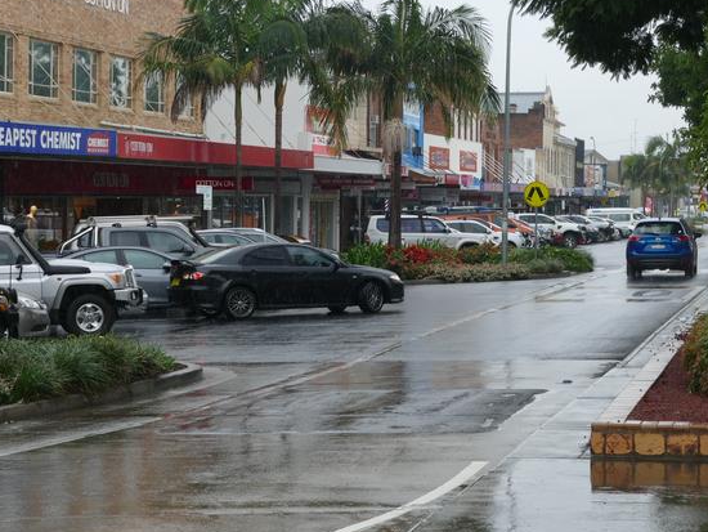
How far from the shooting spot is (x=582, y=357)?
2044 cm

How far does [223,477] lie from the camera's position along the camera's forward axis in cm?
1114

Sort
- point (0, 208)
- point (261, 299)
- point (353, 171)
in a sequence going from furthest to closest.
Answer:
point (353, 171) → point (0, 208) → point (261, 299)

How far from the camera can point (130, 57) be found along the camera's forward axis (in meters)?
45.6

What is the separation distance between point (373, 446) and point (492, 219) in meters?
51.5

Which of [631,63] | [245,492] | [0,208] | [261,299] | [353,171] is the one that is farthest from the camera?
[353,171]

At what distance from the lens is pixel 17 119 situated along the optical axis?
3968 centimetres

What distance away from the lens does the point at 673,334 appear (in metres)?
22.8

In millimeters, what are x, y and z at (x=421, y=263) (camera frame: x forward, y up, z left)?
(43184, 74, -1950)

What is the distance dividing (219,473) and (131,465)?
86 cm

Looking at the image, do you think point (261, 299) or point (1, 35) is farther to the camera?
point (1, 35)

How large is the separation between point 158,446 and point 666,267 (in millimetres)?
32518

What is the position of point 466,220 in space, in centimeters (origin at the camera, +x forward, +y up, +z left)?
(5626, 169, -423)

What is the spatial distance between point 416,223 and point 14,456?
134 feet

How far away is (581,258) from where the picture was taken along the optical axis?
48.3 m

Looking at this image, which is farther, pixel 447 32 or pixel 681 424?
pixel 447 32

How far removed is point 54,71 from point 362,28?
8.71 meters

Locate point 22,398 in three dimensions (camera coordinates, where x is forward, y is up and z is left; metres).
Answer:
(15.30, -1.36, 3.40)

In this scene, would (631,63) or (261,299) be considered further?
(261,299)

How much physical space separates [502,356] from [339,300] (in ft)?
28.2

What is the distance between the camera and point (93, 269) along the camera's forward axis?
2450cm

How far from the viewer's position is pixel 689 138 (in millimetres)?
39583

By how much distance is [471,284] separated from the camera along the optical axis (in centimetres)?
4145
